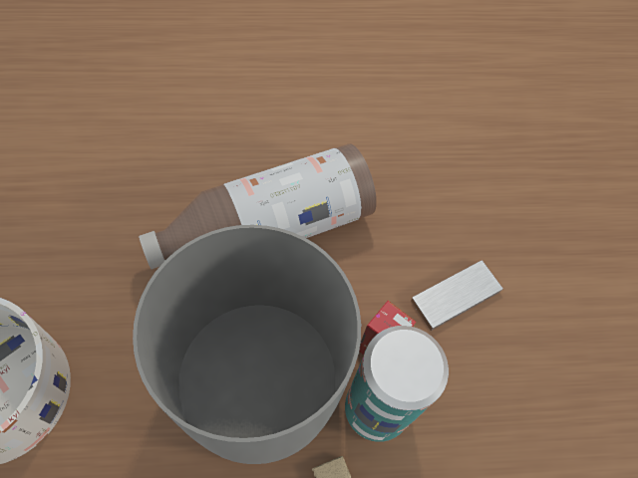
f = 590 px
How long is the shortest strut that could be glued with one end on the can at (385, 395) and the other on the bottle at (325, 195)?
Roughly 5.0 in
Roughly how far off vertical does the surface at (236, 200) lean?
Roughly 89 degrees
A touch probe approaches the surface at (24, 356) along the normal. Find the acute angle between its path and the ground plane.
Roughly 90 degrees
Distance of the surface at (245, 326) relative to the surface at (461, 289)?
Roughly 7.6 in
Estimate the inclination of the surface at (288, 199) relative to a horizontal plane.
Roughly 23 degrees
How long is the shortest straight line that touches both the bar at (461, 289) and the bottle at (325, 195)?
Roughly 3.3 in
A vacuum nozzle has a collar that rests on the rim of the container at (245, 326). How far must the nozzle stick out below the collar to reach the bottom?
Roughly 5.3 in
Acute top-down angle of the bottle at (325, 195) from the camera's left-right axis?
Roughly 23 degrees
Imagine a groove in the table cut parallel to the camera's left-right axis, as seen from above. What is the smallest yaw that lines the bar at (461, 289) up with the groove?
Roughly 29 degrees
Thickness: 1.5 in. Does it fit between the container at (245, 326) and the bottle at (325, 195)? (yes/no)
No
